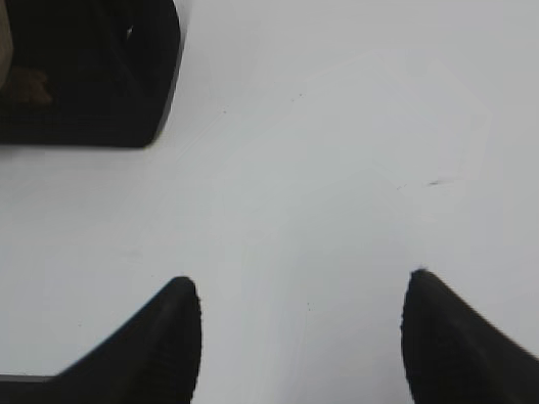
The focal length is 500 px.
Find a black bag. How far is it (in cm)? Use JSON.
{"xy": [103, 40], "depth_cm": 34.7}
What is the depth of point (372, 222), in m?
0.381
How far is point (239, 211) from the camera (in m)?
0.388
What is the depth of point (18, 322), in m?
0.342
